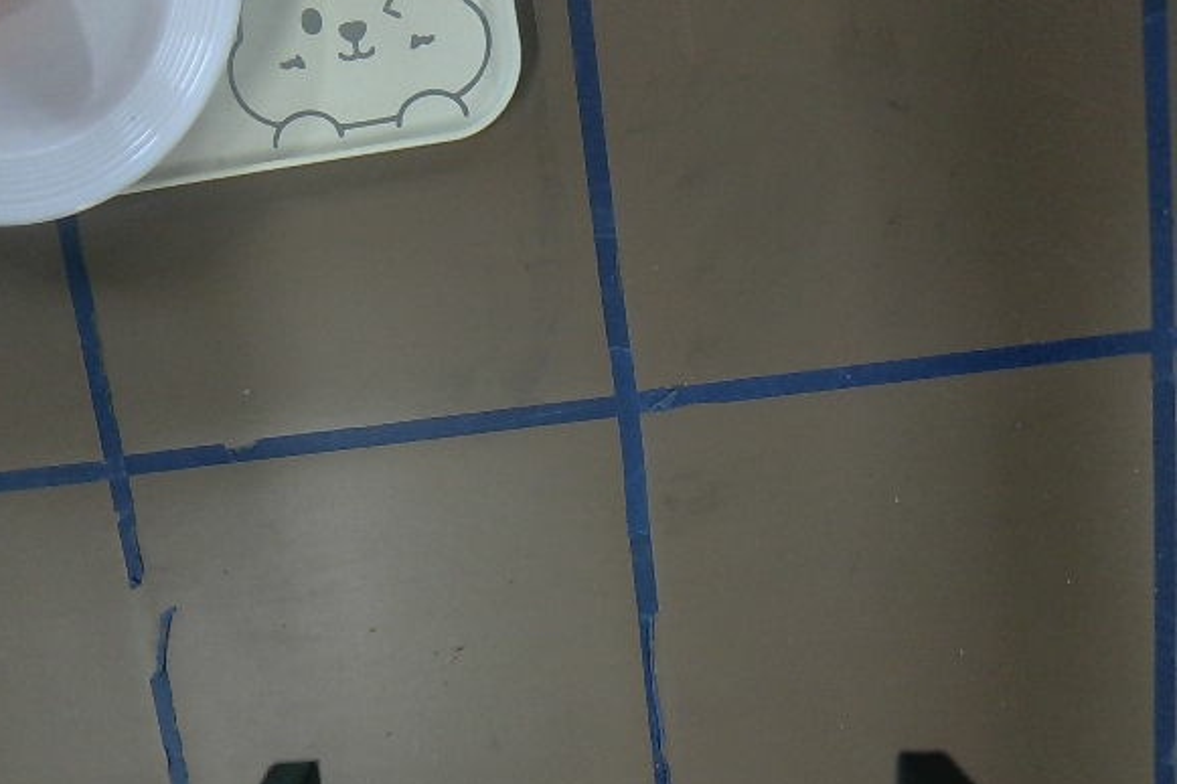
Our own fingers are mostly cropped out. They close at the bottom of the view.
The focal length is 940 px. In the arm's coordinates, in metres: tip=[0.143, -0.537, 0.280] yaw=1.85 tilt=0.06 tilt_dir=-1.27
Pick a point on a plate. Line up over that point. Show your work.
Plate: at (27, 114)
Where the gripper would land: (595, 493)
Gap right in the image ≈ -0.252 m
Gap up in the image ≈ 0.178 m
Image right, in the arm's axes = (cos(yaw), sin(yaw)) = (cos(1.85), sin(1.85)) = (-0.276, 0.961)
Image up, in the arm's axes = (-sin(yaw), cos(yaw)) = (-0.961, -0.276)
Move = gap right × image right + gap up × image up = -0.252 × (-0.276, 0.961) + 0.178 × (-0.961, -0.276) = (-0.102, -0.291) m
New position = tip + move = (0.143, -0.537) + (-0.102, -0.291) = (0.041, -0.828) m
Distance to move = √((-0.102)² + (-0.291)²) = 0.308 m
Already lined up (within 0.02 m)? 0.308 ≥ 0.02, so no
